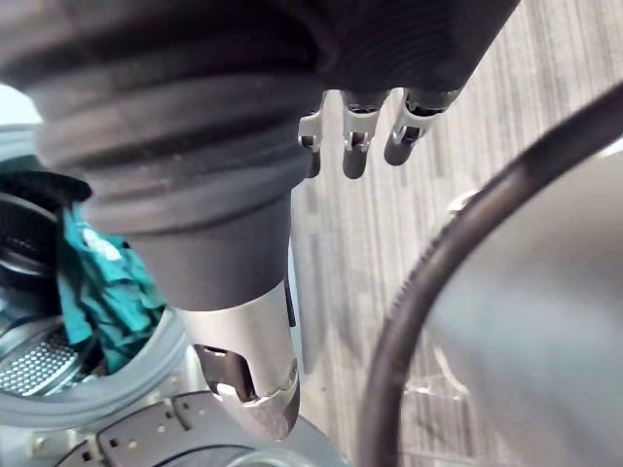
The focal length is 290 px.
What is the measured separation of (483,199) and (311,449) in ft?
1.092

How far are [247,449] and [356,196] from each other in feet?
1.620

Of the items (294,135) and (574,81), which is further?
(574,81)

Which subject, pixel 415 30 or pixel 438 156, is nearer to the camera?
pixel 415 30

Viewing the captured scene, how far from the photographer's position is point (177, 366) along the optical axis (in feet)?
1.396

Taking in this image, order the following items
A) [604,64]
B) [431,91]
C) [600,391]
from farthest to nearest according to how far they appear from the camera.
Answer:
[604,64] → [600,391] → [431,91]

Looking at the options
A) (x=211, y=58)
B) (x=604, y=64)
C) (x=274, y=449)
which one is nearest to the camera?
(x=211, y=58)

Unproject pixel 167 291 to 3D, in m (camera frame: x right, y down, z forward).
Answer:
(-0.028, 0.010, 0.061)

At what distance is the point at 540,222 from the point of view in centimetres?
21.2

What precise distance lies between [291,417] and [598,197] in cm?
22.8

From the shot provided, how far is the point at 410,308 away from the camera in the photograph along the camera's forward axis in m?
0.166

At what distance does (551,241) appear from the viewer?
8.12 inches

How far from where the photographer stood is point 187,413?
0.368 m

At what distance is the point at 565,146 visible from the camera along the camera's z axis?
0.273ft

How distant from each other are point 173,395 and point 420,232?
49.6cm

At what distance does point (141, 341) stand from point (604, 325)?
0.501m

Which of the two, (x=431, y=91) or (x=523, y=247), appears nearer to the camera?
(x=431, y=91)

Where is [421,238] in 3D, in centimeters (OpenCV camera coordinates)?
(23.0, -1.0, 57.7)

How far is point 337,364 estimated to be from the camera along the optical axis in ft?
2.169

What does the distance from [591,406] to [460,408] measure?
406 millimetres

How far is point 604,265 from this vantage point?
0.184m

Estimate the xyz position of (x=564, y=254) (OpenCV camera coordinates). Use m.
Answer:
(0.178, 0.007, 0.201)

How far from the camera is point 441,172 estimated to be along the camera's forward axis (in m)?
0.562
